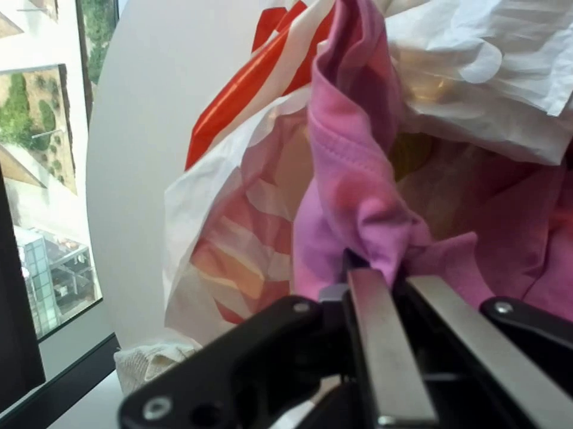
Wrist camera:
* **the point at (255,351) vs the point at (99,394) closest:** The point at (255,351).
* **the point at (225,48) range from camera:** 38.2 cm.
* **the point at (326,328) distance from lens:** 11.9 cm.
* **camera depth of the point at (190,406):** 8.2 cm.
